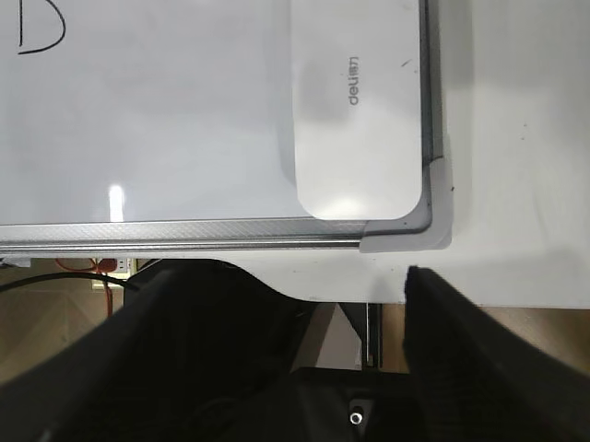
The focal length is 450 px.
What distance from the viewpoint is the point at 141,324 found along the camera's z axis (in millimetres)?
90

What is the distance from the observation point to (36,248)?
292mm

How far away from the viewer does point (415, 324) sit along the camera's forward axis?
0.361 ft

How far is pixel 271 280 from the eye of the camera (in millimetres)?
273

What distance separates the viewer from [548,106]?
9.44 inches

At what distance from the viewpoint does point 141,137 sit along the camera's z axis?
10.81 inches

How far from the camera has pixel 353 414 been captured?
261 mm

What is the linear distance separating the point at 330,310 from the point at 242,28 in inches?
27.34

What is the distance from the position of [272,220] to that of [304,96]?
0.07 metres

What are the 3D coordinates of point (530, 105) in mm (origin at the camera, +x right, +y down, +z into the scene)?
(124, -52, 241)

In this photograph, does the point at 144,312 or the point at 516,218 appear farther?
the point at 516,218

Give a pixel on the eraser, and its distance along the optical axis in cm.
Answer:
(359, 121), 21.6 cm

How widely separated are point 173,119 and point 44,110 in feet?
0.29

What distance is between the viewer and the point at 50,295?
4.272ft

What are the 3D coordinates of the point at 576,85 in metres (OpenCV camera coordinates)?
(0.145, -0.062, 0.237)

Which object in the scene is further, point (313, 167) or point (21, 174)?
point (21, 174)

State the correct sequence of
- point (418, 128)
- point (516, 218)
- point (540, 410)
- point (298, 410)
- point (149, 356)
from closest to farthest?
point (540, 410) < point (149, 356) < point (418, 128) < point (516, 218) < point (298, 410)

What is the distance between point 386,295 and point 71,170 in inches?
8.17
